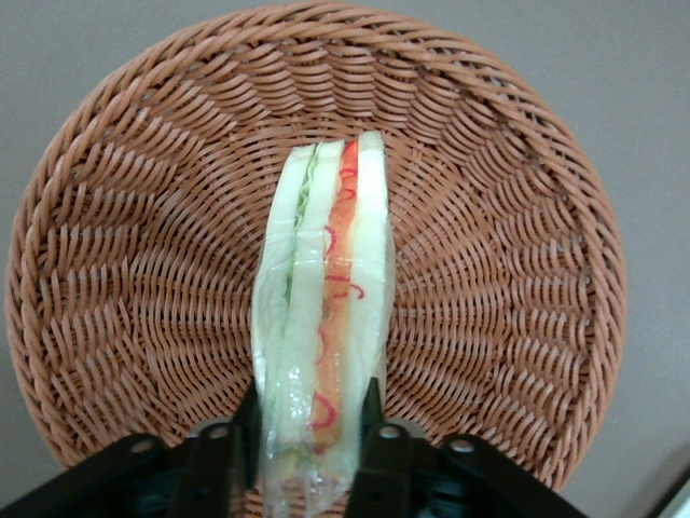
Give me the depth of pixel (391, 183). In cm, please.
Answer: 23.0 cm.
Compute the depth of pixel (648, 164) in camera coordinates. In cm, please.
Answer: 23.9 cm.
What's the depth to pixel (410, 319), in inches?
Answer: 9.5 in.
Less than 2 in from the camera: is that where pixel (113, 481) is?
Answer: No.
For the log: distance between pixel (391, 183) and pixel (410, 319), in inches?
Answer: 3.1 in.
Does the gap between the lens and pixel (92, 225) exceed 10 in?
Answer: No.
